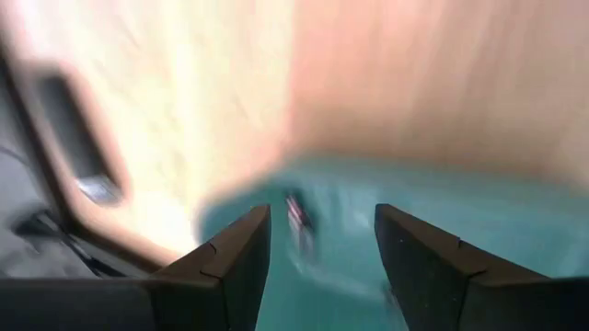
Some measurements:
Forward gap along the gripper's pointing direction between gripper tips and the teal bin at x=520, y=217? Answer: about 46mm
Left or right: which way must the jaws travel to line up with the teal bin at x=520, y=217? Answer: right
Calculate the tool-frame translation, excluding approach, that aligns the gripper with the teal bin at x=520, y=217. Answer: right 111mm, down 24mm
